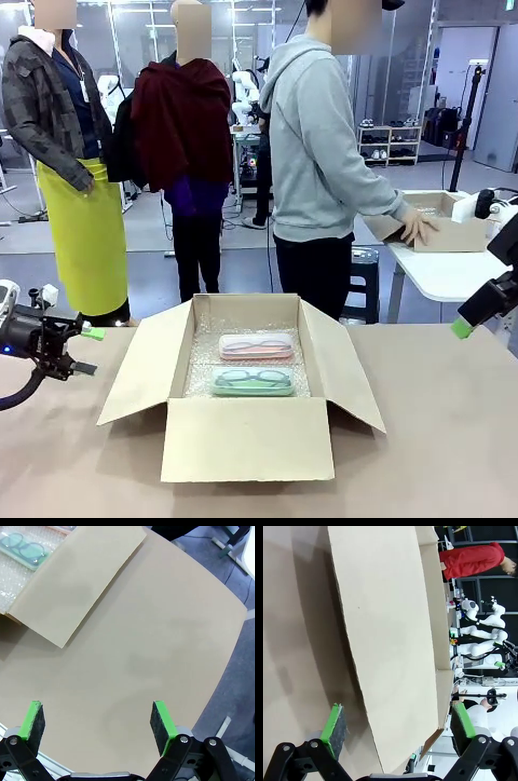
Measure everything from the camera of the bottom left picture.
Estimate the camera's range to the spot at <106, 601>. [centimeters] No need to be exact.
Measured from the camera, the spot at <106, 601> is 40cm away.
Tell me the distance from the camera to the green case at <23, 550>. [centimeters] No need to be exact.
From the look of it, the green case at <23, 550> is 34cm from the camera.
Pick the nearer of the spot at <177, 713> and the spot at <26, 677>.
Between the spot at <177, 713> and the spot at <26, 677>, the one closer to the camera is the spot at <26, 677>.
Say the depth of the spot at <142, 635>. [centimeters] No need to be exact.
The estimated depth of the spot at <142, 635> from the camera is 41cm.
